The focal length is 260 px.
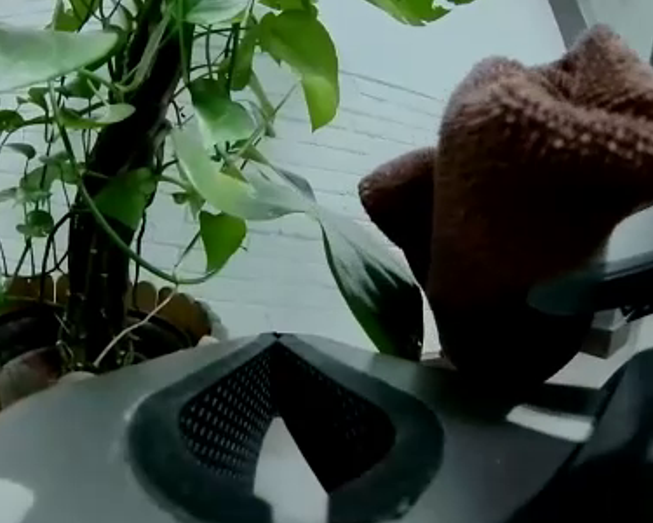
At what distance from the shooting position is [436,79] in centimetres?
77.5

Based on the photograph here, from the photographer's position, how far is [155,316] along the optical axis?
1.405 ft

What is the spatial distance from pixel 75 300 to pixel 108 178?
0.163 meters

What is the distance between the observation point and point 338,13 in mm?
619

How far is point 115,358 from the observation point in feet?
0.955

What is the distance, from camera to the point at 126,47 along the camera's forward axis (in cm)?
20.6

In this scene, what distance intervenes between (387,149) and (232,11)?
2.176ft

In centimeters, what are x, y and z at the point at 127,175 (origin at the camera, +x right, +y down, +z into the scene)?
(-22.1, -9.0, 23.1)

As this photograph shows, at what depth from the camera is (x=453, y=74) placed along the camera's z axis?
79.7 cm

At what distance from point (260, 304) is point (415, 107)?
0.777 metres

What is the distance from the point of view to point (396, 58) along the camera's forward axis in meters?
0.712

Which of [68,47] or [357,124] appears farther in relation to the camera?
[357,124]

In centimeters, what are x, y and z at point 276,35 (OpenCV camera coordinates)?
(-6.1, -31.6, 28.1)

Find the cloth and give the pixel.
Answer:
[556, 187]

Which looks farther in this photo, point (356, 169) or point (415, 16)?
point (356, 169)

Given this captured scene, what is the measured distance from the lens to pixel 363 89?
2.277 ft

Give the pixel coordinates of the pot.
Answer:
(7, 351)

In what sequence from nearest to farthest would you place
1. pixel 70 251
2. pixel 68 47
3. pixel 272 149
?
pixel 68 47, pixel 70 251, pixel 272 149

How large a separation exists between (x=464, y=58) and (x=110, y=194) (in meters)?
1.212
